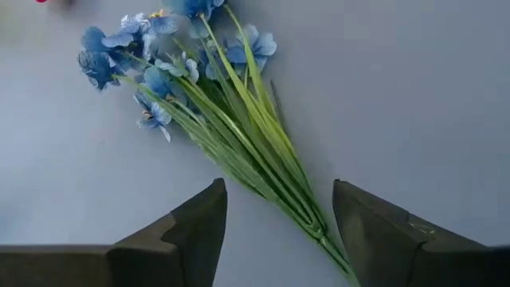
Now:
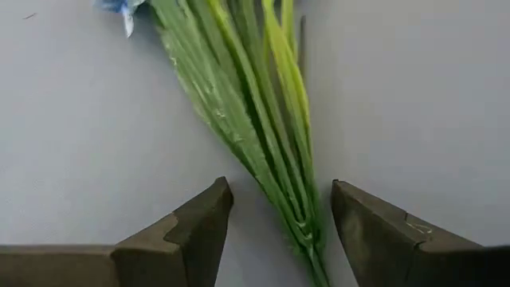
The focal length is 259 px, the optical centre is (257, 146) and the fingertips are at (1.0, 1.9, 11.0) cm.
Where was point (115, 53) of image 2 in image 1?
[161, 154]
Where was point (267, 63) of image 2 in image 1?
[256, 132]
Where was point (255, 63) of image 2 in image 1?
[248, 134]
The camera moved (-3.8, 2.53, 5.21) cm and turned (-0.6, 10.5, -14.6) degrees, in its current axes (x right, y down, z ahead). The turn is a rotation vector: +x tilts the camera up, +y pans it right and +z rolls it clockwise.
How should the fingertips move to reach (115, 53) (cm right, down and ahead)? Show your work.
Match in image 1: (161, 154)
Lens distortion: small
Corrected for the turn = (161, 154) rotated by (0.6, -10.5, 14.6) degrees = (104, 119)
Parallax in y = 119 - 53 = 66 px
Pixels from centre = 119 - 146 = -27 px
Depth = (focal length × move down - pixels from centre × move ahead) / parallax = (259 × 2.53 - (-27) × 5.21) / 66 = (655.27 - (-140.67)) / 66 = 795.94 / 66 = 12.1 cm
Right of the camera = (x - centre x) × depth / focal length = (115 - 257) × 12.1 / 259 = -6.6 cm
Down from the camera = (y - centre y) × depth / focal length = (53 - 146) × 12.1 / 259 = -4.3 cm
From the fingertips = (right, down, depth) - fingertips = (-6.6, -4.3, 12.1) - (1.0, 1.9, 11.0) = (-7.6, -6.2, 1.1) cm
Would closing now pinch that exact spot? no
